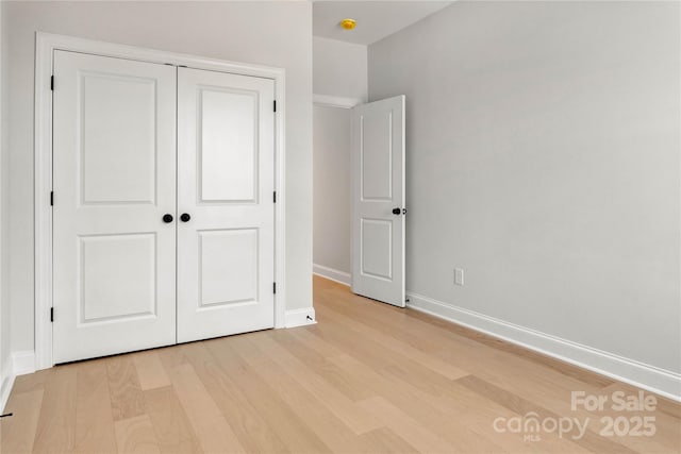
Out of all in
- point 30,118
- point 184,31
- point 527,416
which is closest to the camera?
point 527,416

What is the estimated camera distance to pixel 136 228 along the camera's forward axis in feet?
9.29

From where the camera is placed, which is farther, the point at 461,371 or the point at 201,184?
the point at 201,184

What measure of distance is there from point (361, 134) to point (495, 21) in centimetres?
162

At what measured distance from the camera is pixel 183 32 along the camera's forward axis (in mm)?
2959

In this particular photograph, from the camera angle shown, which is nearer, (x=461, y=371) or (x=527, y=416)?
(x=527, y=416)

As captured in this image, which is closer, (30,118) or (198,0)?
(30,118)

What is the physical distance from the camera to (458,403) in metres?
2.15

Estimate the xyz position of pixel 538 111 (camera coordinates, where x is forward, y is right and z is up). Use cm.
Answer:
(293, 135, 79)

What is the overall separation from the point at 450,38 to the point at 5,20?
3.08 meters

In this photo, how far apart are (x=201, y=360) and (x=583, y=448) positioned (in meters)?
2.09

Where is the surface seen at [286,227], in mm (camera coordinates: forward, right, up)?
(3412, -424, 0)

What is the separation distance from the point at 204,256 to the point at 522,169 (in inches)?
92.0

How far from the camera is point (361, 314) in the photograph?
12.6ft

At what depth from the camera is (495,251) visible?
10.8ft

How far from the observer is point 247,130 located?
319 centimetres

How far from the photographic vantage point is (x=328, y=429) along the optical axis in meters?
1.91

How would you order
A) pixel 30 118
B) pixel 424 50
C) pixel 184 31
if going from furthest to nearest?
pixel 424 50 → pixel 184 31 → pixel 30 118

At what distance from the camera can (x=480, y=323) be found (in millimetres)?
3383

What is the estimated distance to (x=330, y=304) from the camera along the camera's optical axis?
4.16m

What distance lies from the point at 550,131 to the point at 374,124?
179cm

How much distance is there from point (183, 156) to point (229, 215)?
512 mm

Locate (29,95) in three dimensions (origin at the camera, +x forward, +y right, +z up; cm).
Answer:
(251, -181, 77)
